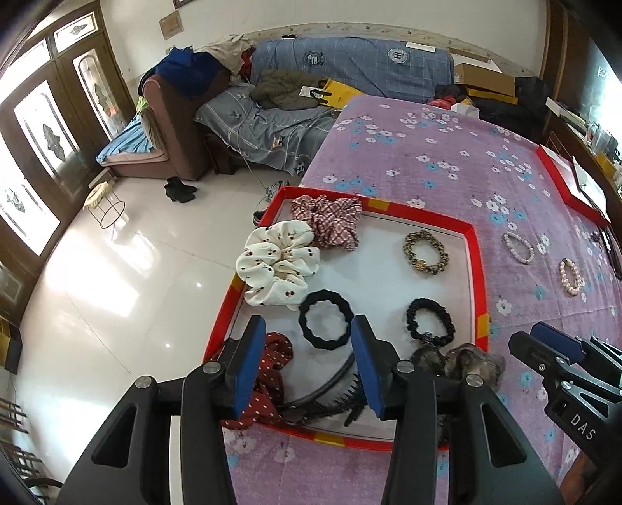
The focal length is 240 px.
Prompt: camera to the hair comb @ [318, 410] distance pls
[a] 112 mm
[b] 347 mm
[c] 238 mm
[d] 163 mm
Response: [d] 163 mm

Prompt: depth of the white cherry scrunchie @ [276, 268]
[a] 128 mm
[b] 232 mm
Response: [b] 232 mm

Prompt: how far is it the white cherry scrunchie @ [276, 268] to the point at [252, 192]
[a] 368 mm
[b] 721 mm
[c] 1413 mm
[d] 188 mm
Response: [c] 1413 mm

Prompt: Is the point at [444, 256] nearer to the camera than the red dotted scrunchie @ [272, 373], or the other way round?
[a] the red dotted scrunchie @ [272, 373]
[b] the point at [444, 256]
Response: [a] the red dotted scrunchie @ [272, 373]

Prompt: How far away does the plaid scrunchie @ [330, 221] sit from the point where this was shot?
[a] 148 mm
[b] 255 mm
[c] 761 mm
[d] 441 mm
Response: [b] 255 mm

Prompt: Does the camera see the point at [362, 117] at a greater distance than the red-rimmed tray @ [476, 272]?
[a] Yes
[b] No
Response: [a] Yes

Prompt: How much farther off is the point at [252, 192] than the point at [458, 303]?
[a] 1293 mm
[b] 2088 mm
Response: [a] 1293 mm

